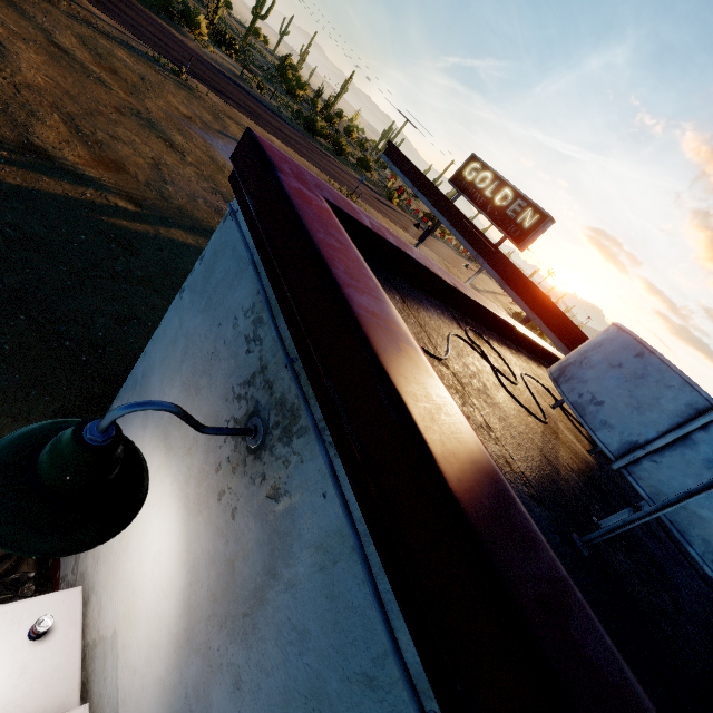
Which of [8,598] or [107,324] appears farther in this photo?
[107,324]

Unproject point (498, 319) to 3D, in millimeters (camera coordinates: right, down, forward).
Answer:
(1398, -367, 3508)

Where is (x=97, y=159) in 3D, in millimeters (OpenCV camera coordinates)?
(-6374, -4839, 8773)

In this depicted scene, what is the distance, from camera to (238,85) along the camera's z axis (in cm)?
2652

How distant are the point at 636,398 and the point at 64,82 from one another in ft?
49.4

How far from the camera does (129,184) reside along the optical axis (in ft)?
29.5

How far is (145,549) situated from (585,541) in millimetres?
2076

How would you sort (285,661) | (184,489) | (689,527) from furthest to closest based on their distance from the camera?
1. (184,489)
2. (689,527)
3. (285,661)

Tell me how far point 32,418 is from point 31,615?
9.72ft

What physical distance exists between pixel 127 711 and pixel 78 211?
849cm

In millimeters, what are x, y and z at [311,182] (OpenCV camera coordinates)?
(-232, -895, 1830)

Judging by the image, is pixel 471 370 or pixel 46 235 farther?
pixel 46 235

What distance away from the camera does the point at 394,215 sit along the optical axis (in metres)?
35.5

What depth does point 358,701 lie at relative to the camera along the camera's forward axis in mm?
884

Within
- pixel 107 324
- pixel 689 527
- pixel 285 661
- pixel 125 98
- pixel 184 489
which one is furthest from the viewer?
pixel 125 98

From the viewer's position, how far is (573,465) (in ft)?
7.33

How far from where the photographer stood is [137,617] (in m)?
1.77

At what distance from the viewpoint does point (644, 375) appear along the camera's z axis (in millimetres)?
1439

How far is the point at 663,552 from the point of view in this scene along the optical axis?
7.57 ft

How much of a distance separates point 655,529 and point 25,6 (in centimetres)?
2024

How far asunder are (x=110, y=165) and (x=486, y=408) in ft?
36.6

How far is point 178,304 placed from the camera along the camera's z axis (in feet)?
6.98

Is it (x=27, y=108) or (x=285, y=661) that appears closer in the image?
(x=285, y=661)
